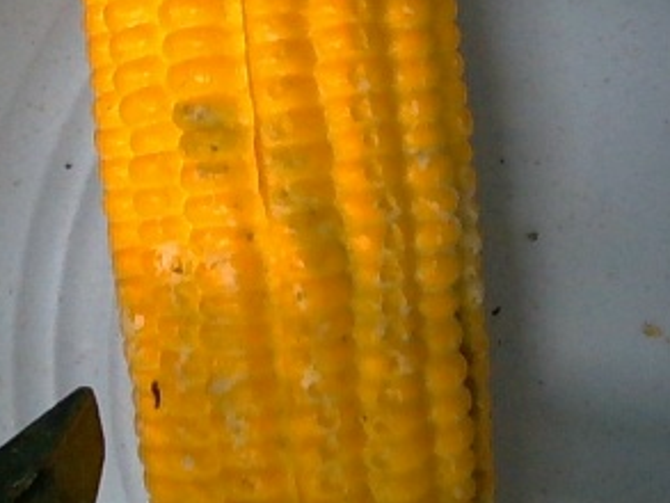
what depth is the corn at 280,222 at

104 millimeters

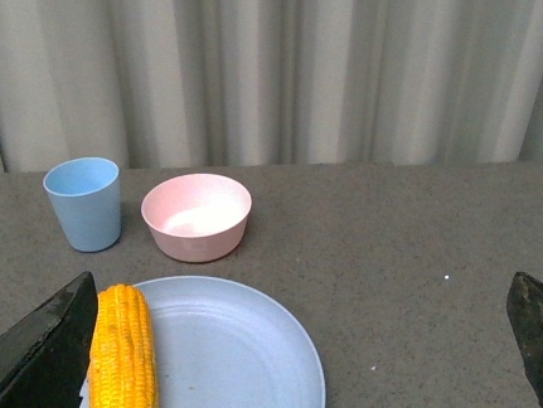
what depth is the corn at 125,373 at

356 millimeters

